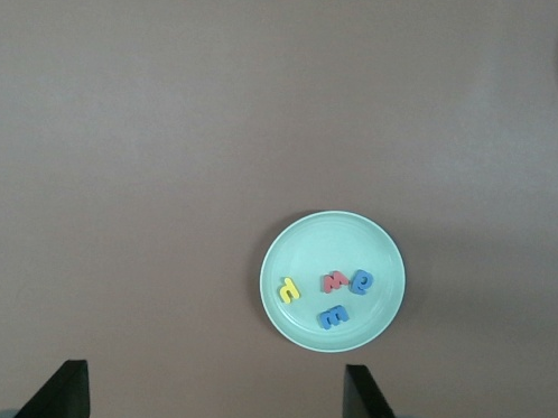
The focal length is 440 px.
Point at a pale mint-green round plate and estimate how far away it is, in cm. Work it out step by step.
Position in the image: (326, 242)
Endpoints: (260, 281), (405, 281)
Size in pixels = 405 − 260 = 145 px
True size ≈ 19.8 cm
Depth = focal length × true size / size in pixels = 440 × 19.8 / 145 = 60.1 cm
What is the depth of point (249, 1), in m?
0.57
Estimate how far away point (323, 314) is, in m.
0.62
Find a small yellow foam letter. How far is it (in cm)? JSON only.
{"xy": [289, 293], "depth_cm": 61.5}
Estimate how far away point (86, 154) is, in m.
0.60
